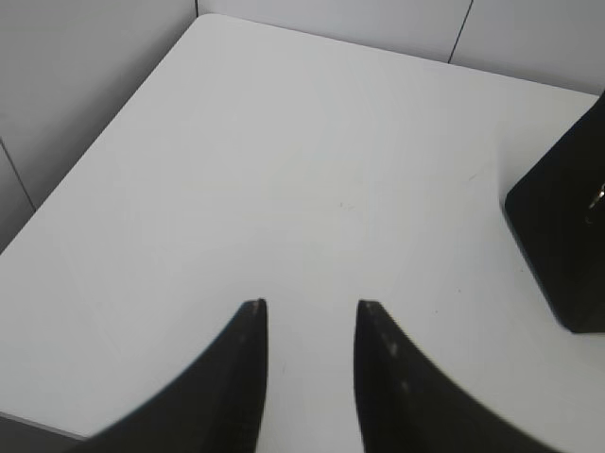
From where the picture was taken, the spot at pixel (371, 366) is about 9.7 centimetres away.
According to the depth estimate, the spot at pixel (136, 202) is 40.8 centimetres from the camera.
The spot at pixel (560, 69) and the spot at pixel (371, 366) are 65.7 centimetres apart.
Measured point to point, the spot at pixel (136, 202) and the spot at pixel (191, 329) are 13.0 centimetres apart.
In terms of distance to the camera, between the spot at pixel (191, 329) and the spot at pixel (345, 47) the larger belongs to the spot at pixel (345, 47).
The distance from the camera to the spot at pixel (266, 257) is 39.6 centimetres.
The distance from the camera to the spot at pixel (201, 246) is 39.2 centimetres.
